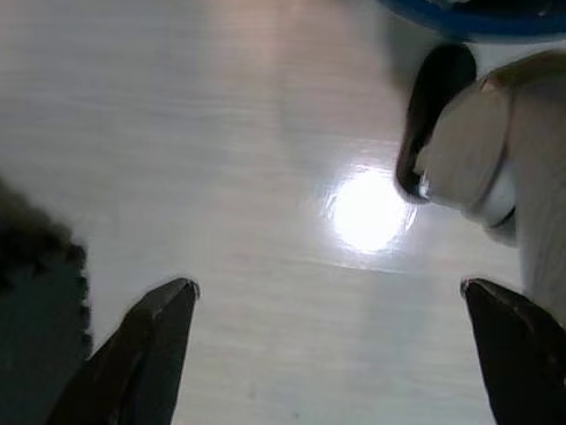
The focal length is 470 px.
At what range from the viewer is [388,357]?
0.624m

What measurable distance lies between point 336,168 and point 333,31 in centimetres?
15.7

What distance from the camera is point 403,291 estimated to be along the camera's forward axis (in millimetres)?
602

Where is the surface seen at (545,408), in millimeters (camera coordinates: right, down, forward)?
(45, 33, 77)

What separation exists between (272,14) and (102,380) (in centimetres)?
50.2

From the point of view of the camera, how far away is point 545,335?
0.079 meters

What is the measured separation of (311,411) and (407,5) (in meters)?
0.577

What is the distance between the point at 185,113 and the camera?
21.97 inches

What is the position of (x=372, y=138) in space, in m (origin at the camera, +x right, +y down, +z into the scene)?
(0.107, -0.088, 0.549)

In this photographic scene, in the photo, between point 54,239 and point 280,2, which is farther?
point 54,239

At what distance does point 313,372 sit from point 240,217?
0.804 ft

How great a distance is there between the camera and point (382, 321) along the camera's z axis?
611mm

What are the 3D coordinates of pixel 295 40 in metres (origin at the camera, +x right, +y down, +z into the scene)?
(0.013, -0.192, 0.519)

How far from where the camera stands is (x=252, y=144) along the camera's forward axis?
0.555 metres

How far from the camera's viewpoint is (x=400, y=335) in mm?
614

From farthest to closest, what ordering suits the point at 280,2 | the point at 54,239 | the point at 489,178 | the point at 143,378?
1. the point at 54,239
2. the point at 280,2
3. the point at 489,178
4. the point at 143,378

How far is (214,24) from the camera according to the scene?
0.522 m

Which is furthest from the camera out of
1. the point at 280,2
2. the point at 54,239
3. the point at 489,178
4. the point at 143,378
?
the point at 54,239

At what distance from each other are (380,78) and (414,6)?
0.264 metres

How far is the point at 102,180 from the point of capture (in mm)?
595

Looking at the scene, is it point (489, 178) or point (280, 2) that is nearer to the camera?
point (489, 178)

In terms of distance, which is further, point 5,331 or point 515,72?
point 5,331

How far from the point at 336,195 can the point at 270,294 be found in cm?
15.7
